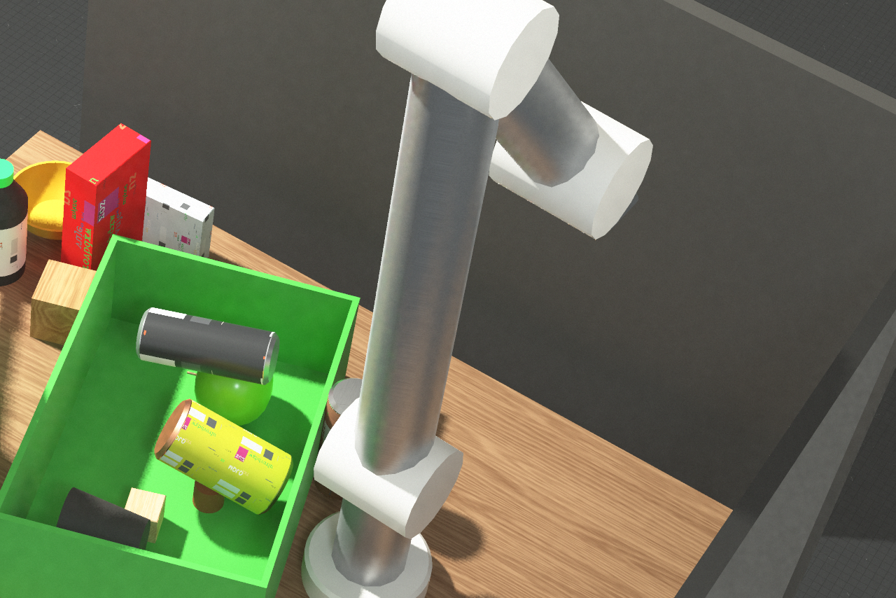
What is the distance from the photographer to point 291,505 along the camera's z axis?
221.8cm

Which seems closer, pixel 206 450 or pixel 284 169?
pixel 206 450

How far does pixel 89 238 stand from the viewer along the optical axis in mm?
2440

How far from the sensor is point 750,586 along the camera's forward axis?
2.127 metres

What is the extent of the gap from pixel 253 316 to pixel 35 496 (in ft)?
0.973

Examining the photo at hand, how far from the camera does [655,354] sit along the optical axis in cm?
252.3

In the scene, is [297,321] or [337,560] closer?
[337,560]

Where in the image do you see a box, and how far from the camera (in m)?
[105, 196], 2.412 m

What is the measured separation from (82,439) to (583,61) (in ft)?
2.047

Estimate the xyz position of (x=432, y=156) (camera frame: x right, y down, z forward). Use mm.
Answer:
(-12, -110, 1844)

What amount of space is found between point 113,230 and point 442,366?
553mm

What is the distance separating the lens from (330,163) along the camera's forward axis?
260.9 centimetres

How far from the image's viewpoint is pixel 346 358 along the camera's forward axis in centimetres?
244.0

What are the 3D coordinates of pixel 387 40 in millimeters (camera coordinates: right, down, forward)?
(-45, -192, 1777)

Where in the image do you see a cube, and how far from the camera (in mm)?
(58,300), 2431 mm

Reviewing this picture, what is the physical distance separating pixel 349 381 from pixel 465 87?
0.615m

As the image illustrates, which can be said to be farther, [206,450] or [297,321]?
[297,321]

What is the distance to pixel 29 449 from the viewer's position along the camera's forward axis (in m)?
2.231

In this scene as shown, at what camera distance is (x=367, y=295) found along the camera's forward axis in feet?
8.883
